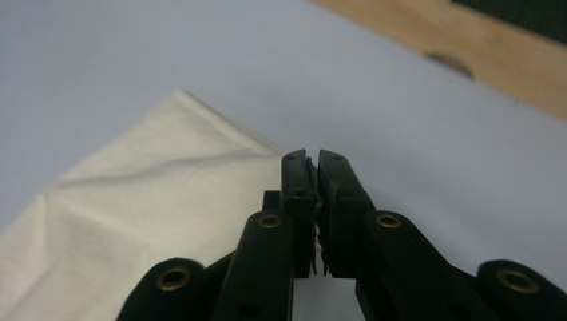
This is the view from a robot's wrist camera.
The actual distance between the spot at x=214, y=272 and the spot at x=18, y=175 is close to 0.175 m.
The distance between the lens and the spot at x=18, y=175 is 0.170 m.
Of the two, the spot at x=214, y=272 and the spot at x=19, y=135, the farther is the spot at x=19, y=135.
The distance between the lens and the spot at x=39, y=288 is 0.142 m.
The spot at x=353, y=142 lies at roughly 0.175 m from the camera.
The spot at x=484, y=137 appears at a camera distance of 0.175 m.
